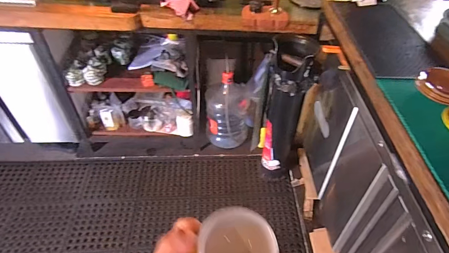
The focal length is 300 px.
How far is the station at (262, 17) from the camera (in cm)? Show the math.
Edge pixels: (241, 17), (289, 19)
Physical size ≈ 22.9 cm
Size in the image = √((289 - 241)² + (19 - 17)²) = 48 px
Distance = focal length × physical size / size in the image = 300 × 22.9 / 48 = 143.1 cm
